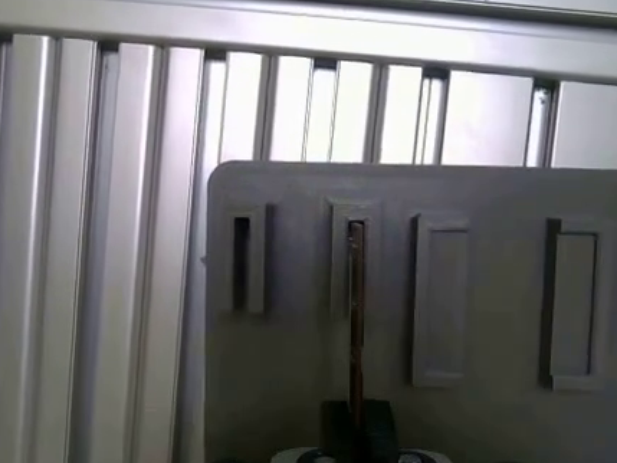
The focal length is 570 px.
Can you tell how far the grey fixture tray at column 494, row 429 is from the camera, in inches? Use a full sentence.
The grey fixture tray at column 494, row 429 is at a depth of 7.8 in.

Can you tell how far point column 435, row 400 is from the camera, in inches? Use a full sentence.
Point column 435, row 400 is at a depth of 7.8 in.

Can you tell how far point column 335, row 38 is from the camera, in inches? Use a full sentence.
Point column 335, row 38 is at a depth of 7.9 in.

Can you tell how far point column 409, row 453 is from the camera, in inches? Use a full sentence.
Point column 409, row 453 is at a depth of 4.9 in.

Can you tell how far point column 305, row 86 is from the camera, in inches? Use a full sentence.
Point column 305, row 86 is at a depth of 8.0 in.

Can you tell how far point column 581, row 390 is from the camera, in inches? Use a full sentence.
Point column 581, row 390 is at a depth of 7.7 in.

